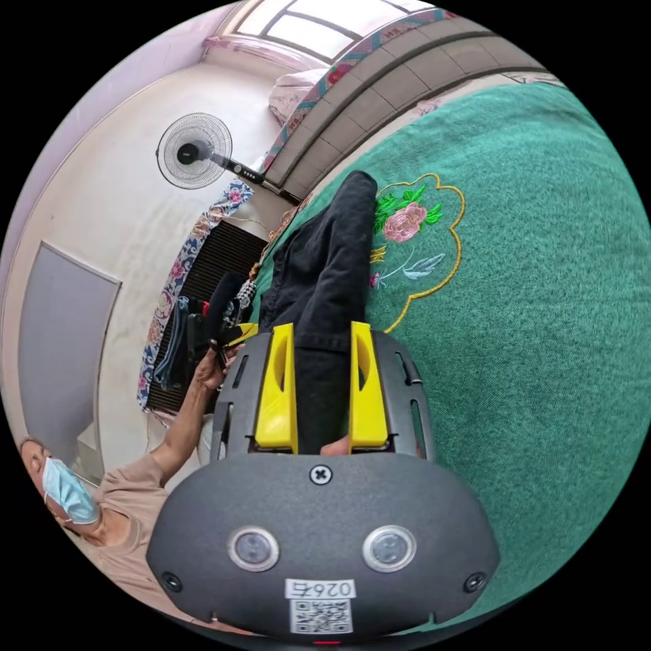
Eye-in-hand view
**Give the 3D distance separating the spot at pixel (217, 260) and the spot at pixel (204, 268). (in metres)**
0.18 meters

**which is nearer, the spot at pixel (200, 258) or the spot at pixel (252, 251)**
the spot at pixel (200, 258)

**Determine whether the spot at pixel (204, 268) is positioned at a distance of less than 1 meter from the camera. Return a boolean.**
false

